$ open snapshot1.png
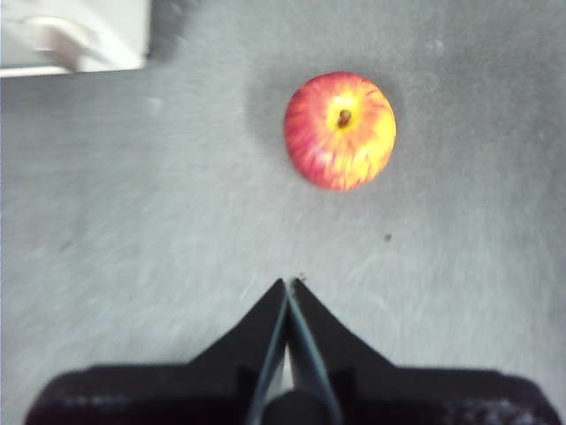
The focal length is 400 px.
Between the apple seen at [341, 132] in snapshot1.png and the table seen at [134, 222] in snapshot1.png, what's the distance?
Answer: 175 millimeters
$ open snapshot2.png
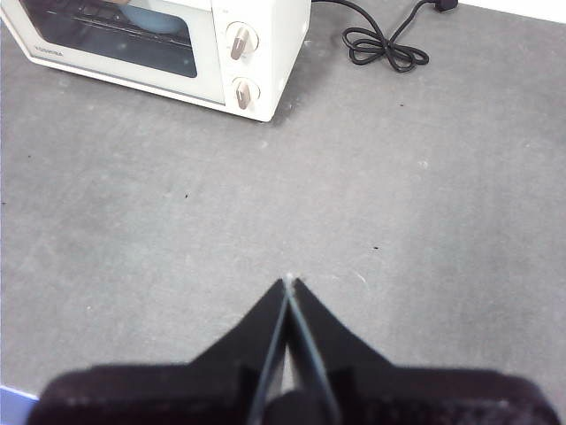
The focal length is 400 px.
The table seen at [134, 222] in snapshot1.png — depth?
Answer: 309 millimeters
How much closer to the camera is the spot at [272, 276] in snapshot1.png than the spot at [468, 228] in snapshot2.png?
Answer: 211 millimeters
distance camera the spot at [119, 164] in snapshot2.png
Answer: 525 millimeters
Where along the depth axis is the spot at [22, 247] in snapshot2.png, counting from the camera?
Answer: 462 millimeters
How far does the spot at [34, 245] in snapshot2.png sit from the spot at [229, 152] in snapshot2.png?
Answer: 257 millimeters
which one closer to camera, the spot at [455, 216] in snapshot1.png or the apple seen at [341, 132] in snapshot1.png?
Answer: The apple seen at [341, 132] in snapshot1.png
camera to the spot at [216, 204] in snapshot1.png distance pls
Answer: 306 millimeters
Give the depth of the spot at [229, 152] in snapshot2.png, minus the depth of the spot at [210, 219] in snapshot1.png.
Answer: 240 millimeters
